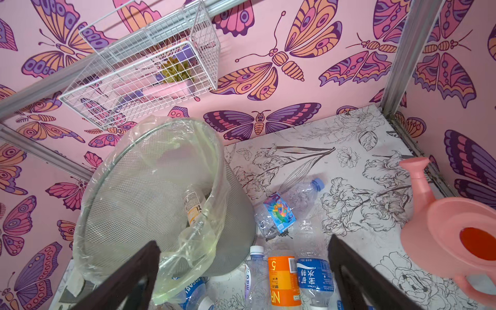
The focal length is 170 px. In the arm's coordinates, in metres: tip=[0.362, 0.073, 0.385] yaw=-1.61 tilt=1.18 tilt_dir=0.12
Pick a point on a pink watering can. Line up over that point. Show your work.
Pink watering can: pixel (443, 228)
Where the gripper would land: (305, 291)
Offset right in the image ~ 0.219 m
Offset up in the image ~ 0.065 m
Image right, in the arm's axes = (cos(yaw), sin(yaw)) = (cos(-1.61), sin(-1.61)) = (-0.039, -0.999)
Image up, in the arm's axes = (-sin(yaw), cos(yaw)) = (0.999, -0.039)
Move = offset right * image right + offset up * image up = 0.219 * (-0.039, -0.999) + 0.065 * (0.999, -0.039) = (0.056, -0.221) m
New position = tip + move = (0.362, 0.073) + (0.056, -0.221) = (0.418, -0.148) m
Distance to move = sqrt(0.056**2 + (-0.221)**2) = 0.228 m
Lined up to begin with (within 0.02 m)? 0.228 >= 0.02, so no
